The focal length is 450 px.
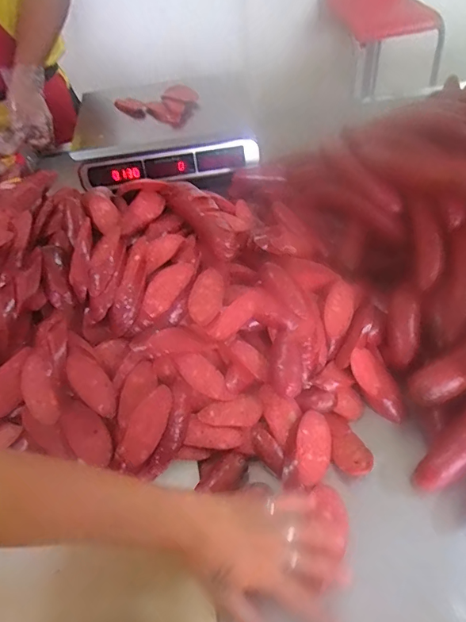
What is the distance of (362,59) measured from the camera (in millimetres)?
1933

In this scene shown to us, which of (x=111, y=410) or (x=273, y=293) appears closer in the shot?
(x=111, y=410)

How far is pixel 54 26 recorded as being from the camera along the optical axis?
40.83 inches

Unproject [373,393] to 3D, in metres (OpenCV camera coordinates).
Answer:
(0.167, 0.099, 0.530)

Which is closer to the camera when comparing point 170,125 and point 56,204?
point 56,204

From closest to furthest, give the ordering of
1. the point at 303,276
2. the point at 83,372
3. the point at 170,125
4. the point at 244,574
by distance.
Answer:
the point at 244,574 < the point at 83,372 < the point at 303,276 < the point at 170,125

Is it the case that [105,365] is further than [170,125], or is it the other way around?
[170,125]

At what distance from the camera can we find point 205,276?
53.4 cm

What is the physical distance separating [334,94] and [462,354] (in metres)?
2.07

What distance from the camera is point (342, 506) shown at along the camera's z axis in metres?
0.46

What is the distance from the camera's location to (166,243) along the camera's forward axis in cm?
57.1

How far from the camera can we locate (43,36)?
3.375 feet

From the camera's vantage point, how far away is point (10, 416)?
0.49 m

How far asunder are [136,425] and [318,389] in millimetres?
211

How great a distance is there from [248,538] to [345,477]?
0.15 metres

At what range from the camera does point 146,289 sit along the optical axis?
521 mm

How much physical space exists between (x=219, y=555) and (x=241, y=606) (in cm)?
5.8

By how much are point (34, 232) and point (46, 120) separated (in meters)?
0.61

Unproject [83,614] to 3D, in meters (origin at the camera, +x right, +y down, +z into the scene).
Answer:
(-0.134, 0.272, 0.400)

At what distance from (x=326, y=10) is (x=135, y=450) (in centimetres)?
221.7

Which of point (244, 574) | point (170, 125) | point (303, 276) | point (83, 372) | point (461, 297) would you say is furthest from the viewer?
point (170, 125)

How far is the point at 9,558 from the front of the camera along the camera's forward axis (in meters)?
0.44

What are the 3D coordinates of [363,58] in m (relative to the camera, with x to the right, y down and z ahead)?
(0.565, -1.094, 1.929)
